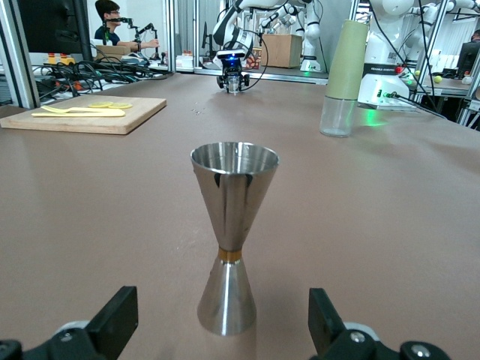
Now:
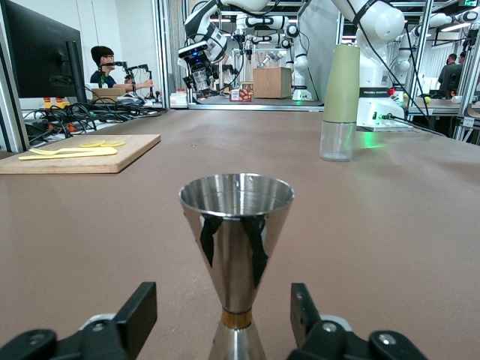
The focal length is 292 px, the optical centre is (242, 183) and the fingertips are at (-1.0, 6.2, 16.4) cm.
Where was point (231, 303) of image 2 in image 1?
[226, 242]
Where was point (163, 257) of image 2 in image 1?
[169, 212]
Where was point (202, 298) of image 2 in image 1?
[202, 246]
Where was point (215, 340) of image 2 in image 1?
[212, 272]
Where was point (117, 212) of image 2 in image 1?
[127, 171]
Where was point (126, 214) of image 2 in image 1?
[135, 173]
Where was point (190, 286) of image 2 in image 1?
[192, 236]
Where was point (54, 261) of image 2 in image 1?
[73, 209]
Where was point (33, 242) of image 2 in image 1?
[53, 192]
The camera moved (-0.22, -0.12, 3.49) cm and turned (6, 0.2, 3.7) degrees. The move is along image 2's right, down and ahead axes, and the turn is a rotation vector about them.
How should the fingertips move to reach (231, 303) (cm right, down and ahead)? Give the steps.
Same point in image 1: (226, 242)
Lens distortion: small
Without the rotation = (226, 242) rotated by (-6, -0.2, -3.7) degrees = (229, 276)
Shift in y = 276 - 303 = -27 px
Pixels from centre = 276 - 183 = 93 px
Depth = (focal length * move down - pixels from centre * move ahead) / shift = (292 * (-0.12) - 93 * 3.49) / (-27) = (-35.04 - 324.57) / (-27) = -359.61 / (-27) = 13.3 cm
Right of the camera = (x - centre x) * depth / focal length = (231 - 242) * 13.3 / 292 = -0.5 cm
Down from the camera = (y - centre y) * depth / focal length = (303 - 183) * 13.3 / 292 = 5.5 cm
From the fingertips = (right, down, depth) - fingertips = (-0.5, 5.5, 13.3) - (-1.0, 6.2, 16.4) = (0.5, -0.7, -3.1) cm
Would closing now pinch that exact spot? maybe
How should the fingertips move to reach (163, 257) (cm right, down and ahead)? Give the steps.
Same point in image 1: (169, 212)
Lens distortion: small
Without the rotation = (169, 212) rotated by (-6, -0.2, -3.7) degrees = (170, 248)
Shift in y = 248 - 257 = -9 px, too small to triangulate
Depth: about 28.0 cm
Right of the camera: about -7.7 cm
Down from the camera: about 7.2 cm
From the fingertips = (right, down, depth) - fingertips = (-7.7, 7.2, 28.0) - (-1.0, 6.2, 16.4) = (-6.7, 1.0, 11.6) cm
Would closing now pinch that exact spot? no
